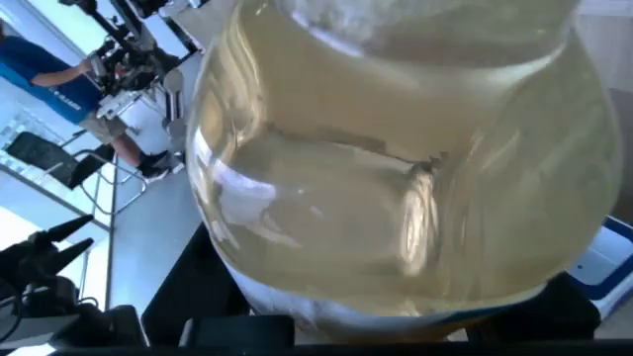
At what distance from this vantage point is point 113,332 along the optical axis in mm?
557

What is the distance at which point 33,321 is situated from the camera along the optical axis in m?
0.46

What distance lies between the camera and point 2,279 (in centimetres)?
44.1

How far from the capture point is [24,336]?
45.0 centimetres

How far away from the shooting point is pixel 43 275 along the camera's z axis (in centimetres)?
48.2

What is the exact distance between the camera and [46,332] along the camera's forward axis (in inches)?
18.59
